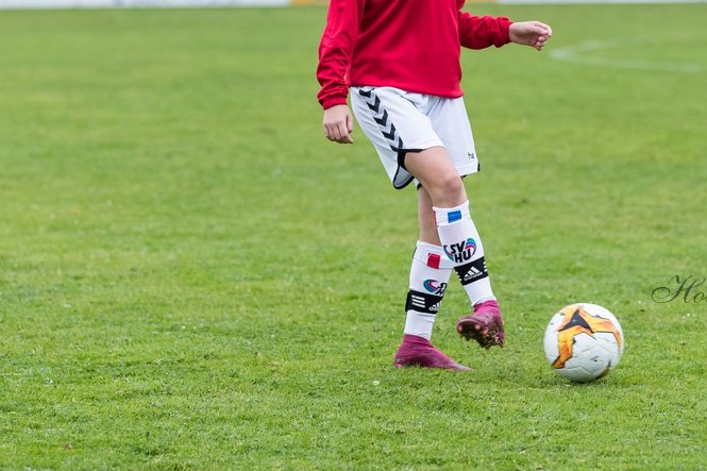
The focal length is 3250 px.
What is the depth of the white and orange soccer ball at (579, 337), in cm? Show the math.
Edge pixels: (543, 342), (624, 342)
Real size ≈ 27.9 cm
Size in the image = 624 - 543 = 81 px
Distance from the camera = focal length · real size / size in the image = 3250 · 27.9 / 81 = 1119.4 cm
